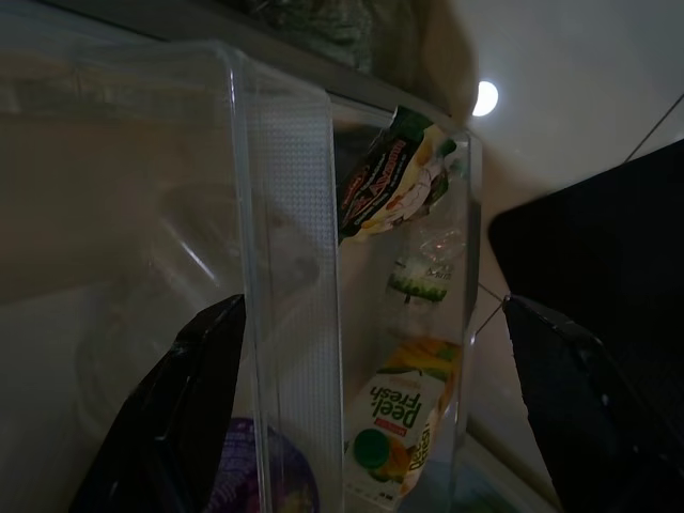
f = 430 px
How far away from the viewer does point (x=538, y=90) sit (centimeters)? Roughly 72.4 cm.
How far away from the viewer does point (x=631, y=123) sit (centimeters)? Roughly 68.0 cm.
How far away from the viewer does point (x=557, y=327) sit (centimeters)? Roughly 8.8 cm.
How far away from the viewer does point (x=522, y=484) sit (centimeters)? Roughly 88.6 cm.
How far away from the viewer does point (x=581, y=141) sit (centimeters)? Roughly 71.7 cm.
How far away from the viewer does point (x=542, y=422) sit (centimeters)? Roughly 8.8 cm.
